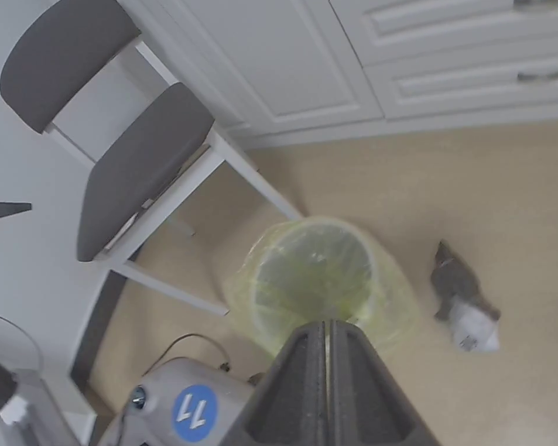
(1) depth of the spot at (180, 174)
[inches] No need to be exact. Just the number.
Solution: 23
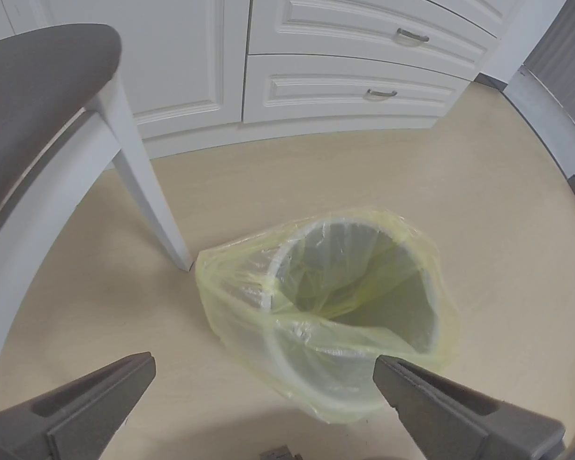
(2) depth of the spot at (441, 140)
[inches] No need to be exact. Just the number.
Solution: 35
